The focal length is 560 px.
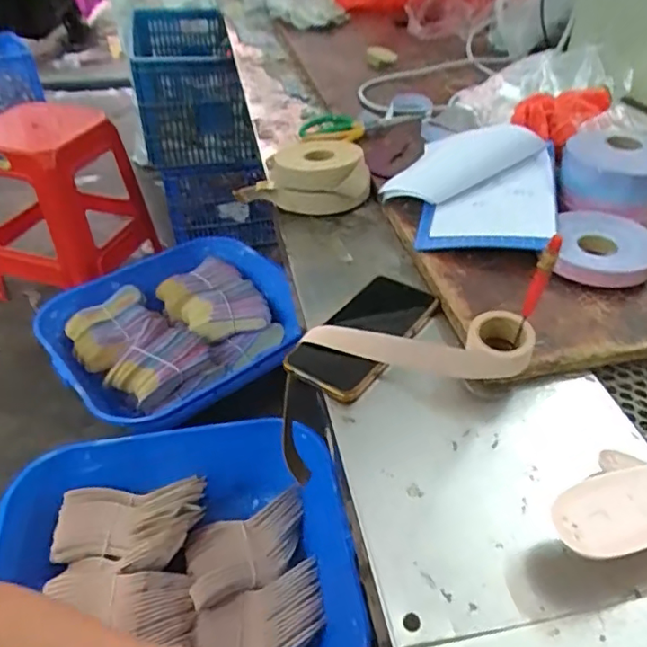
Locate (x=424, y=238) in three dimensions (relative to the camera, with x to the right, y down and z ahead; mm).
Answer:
(109, -91, 601)

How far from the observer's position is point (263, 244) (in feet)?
6.58

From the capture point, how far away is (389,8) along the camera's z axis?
1219mm

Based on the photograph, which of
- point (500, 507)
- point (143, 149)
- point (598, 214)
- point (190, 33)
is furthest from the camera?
point (143, 149)

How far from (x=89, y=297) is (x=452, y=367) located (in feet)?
4.05

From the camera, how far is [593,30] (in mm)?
938

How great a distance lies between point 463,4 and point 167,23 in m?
1.12

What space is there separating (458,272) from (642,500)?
0.28 meters

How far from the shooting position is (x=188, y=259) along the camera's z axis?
1.62m

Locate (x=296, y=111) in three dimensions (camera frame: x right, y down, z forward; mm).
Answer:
(-44, -355, 937)

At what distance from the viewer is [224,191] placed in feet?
5.68

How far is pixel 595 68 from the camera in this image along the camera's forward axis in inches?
32.30

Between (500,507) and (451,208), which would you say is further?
(451,208)

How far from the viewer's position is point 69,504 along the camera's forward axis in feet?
3.37

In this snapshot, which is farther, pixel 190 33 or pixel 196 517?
pixel 190 33

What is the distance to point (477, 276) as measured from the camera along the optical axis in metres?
0.56

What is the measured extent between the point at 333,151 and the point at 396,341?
1.083 feet

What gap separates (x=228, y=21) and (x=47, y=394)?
107.1 cm

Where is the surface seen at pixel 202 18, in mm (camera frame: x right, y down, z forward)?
(-420, -1060, 1941)

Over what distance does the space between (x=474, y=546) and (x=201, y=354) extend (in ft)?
3.54

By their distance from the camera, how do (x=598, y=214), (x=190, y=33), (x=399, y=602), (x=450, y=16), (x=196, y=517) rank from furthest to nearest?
(x=190, y=33) > (x=450, y=16) > (x=196, y=517) > (x=598, y=214) > (x=399, y=602)

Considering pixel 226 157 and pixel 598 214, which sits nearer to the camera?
pixel 598 214

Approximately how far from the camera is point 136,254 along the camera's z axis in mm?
1836
